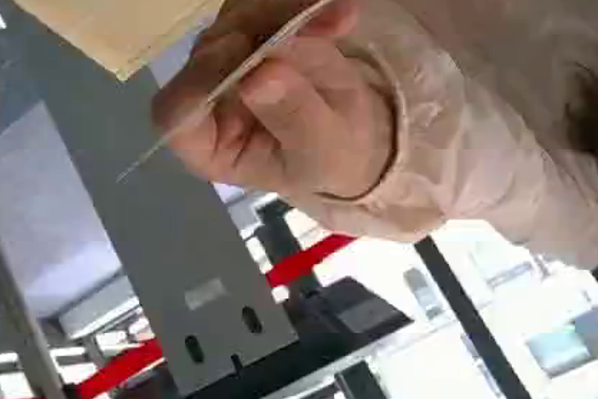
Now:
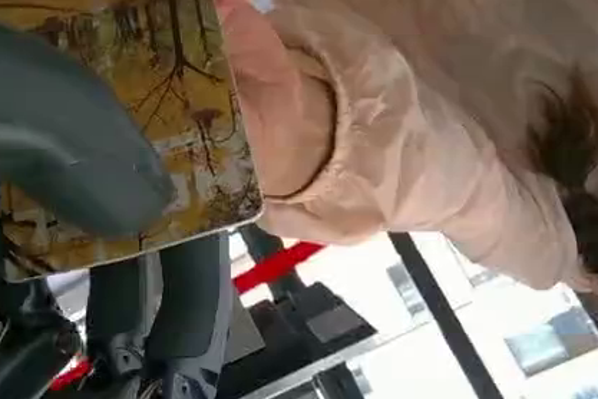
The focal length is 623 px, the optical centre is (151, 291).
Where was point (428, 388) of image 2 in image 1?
[449, 391]
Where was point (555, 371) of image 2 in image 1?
[579, 371]
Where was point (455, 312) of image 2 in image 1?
[478, 311]
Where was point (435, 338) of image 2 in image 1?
[457, 338]
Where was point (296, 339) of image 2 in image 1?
[328, 332]
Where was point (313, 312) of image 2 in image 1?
[343, 306]
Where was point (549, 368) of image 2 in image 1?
[573, 369]
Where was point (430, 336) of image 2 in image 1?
[452, 337]
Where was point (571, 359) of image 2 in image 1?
[595, 359]
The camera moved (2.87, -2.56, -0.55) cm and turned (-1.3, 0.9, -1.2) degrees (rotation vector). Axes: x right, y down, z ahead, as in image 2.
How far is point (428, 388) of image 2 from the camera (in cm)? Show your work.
In image 1: (449, 391)
Lens distortion: small
Without the rotation = (449, 391) rotated by (1.3, -0.9, 1.2) degrees = (434, 382)
Disparity in x = 434 − 428 = 6 px, too small to triangulate
Depth ≈ 274.9 cm
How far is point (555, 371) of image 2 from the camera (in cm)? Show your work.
In image 1: (579, 371)
Lens distortion: small
Without the rotation = (579, 371) rotated by (1.3, -0.9, 1.2) degrees = (562, 365)
Disparity in x = 562 − 555 = 7 px, too small to triangulate
Depth ≈ 250.9 cm
